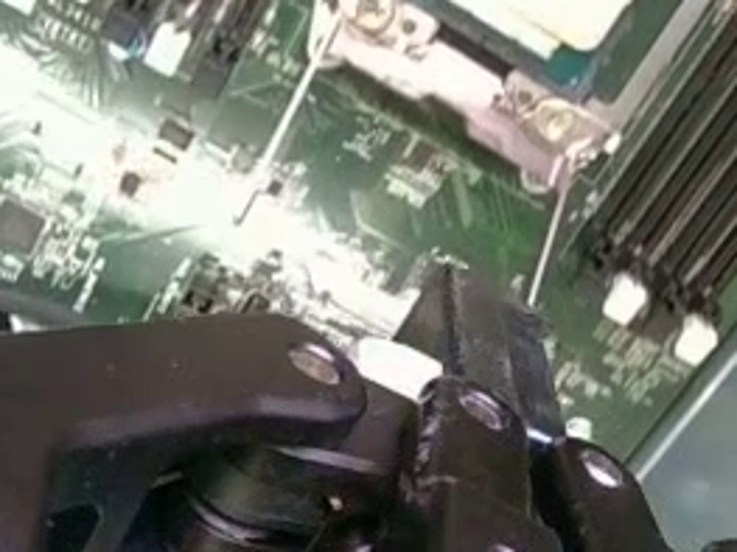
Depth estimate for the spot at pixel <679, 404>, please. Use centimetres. It's roughly 28.3 centimetres from the lens.
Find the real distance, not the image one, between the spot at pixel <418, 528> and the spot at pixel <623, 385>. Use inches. It's about 7.8 inches.
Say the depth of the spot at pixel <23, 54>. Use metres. The camera is 0.258 metres from the spot at pixel <23, 54>.
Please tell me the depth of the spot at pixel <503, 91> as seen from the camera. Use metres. Roughly 0.251 metres.
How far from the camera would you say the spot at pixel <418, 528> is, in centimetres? Looks like 9.5 centimetres.
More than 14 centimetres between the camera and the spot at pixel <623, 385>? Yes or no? Yes
